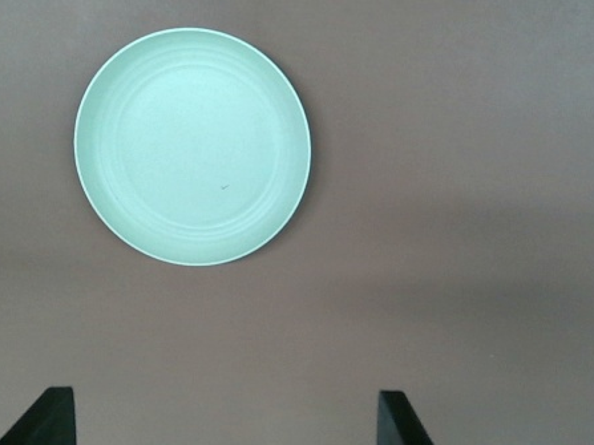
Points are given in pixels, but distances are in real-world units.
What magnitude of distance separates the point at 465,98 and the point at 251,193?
22.5 cm

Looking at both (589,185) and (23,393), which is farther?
(23,393)

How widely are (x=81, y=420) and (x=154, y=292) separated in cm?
18.5

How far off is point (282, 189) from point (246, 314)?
0.144m

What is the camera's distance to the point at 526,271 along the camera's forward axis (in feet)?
1.776

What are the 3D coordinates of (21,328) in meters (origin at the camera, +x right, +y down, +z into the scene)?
(-0.306, 0.118, 0.553)

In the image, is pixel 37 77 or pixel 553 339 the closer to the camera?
pixel 37 77

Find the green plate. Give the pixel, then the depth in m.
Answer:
[193,146], 0.501 m

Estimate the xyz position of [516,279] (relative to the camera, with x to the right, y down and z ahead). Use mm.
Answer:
(225, 59, 543)

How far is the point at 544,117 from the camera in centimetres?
50.4

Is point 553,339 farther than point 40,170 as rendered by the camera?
Yes

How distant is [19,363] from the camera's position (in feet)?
1.849

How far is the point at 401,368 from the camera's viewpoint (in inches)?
22.30

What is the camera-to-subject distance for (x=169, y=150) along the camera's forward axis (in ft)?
1.642

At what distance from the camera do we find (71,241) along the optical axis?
53.0 cm

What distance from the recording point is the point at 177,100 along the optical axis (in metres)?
0.489

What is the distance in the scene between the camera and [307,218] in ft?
1.723

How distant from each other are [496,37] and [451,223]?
0.181 meters
